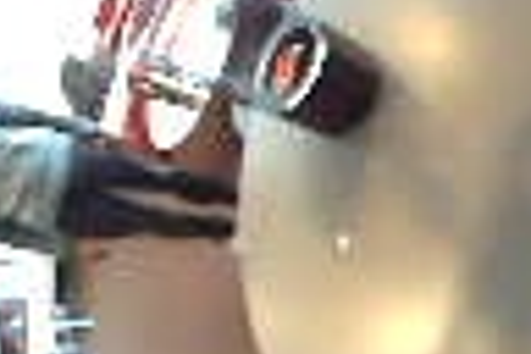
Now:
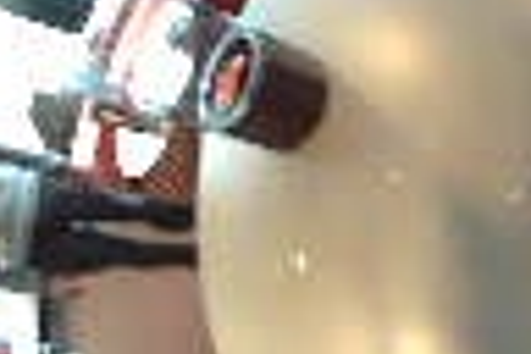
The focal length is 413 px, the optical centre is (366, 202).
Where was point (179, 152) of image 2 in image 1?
[211, 125]
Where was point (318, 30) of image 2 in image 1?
[374, 25]
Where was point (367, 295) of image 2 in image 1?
[405, 277]
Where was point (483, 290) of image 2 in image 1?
[515, 277]
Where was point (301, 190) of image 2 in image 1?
[348, 175]
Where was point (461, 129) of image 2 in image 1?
[506, 129]
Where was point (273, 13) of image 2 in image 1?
[332, 5]
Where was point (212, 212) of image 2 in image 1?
[258, 189]
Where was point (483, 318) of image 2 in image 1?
[513, 302]
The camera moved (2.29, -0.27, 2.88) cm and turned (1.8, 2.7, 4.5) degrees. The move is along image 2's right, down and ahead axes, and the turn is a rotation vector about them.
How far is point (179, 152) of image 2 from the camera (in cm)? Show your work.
In image 1: (211, 125)
Lens distortion: too large to triangulate
Depth ≈ 208.2 cm
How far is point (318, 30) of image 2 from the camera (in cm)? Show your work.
In image 1: (374, 25)
Lens distortion: too large to triangulate
Depth ≈ 46.1 cm
